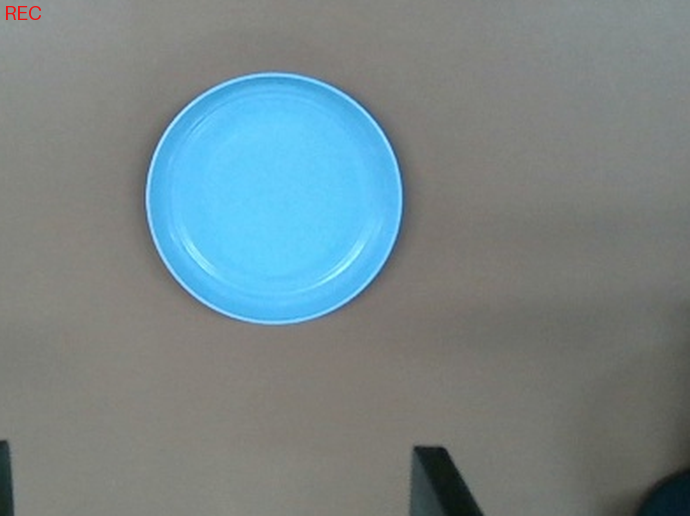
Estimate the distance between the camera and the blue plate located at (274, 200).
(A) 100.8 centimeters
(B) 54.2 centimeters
(B) 54.2 centimeters
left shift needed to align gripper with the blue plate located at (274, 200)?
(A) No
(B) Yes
(A) No
